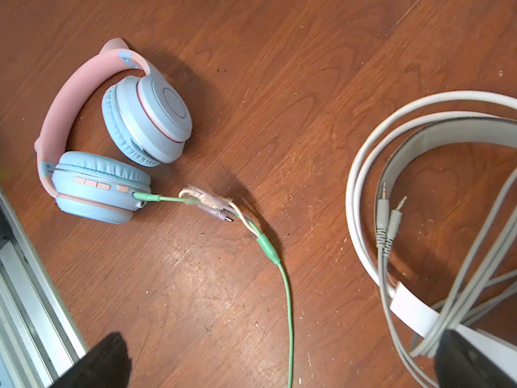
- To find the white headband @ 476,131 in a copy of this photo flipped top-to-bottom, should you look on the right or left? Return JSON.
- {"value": "right"}
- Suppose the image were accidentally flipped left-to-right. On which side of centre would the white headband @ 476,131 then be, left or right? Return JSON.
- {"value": "left"}
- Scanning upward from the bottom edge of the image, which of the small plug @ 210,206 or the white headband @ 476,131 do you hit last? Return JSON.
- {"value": "the white headband"}
